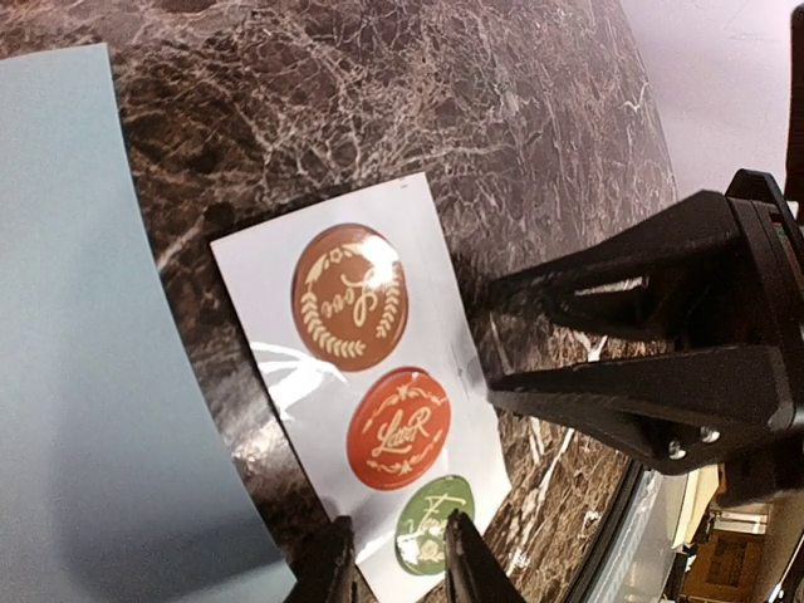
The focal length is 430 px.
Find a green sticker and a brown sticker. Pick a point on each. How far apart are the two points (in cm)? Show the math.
Green sticker: at (420, 547), depth ≈ 11.2 cm
Brown sticker: at (349, 294), depth ≈ 9.7 cm
Gap across the image ≈ 7.5 cm
Depth gap = 11.2 − 9.7 = 1.5 cm
Straight-line distance = √(gap across the image² + depth gap²) = √(7.5² + 1.5²) = 7.6 cm
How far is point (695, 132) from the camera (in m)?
0.435
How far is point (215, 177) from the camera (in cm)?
7.7
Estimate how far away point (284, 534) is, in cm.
8.4
